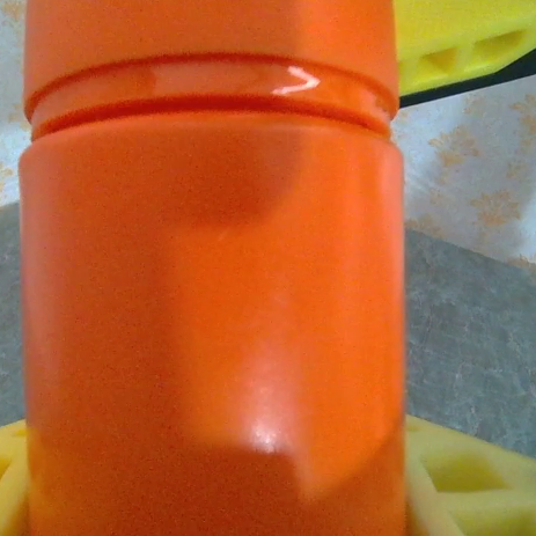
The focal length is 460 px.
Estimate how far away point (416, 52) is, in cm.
8.6
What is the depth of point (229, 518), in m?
0.050
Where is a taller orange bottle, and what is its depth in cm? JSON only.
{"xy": [212, 176], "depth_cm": 4.8}
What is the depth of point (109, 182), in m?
0.050
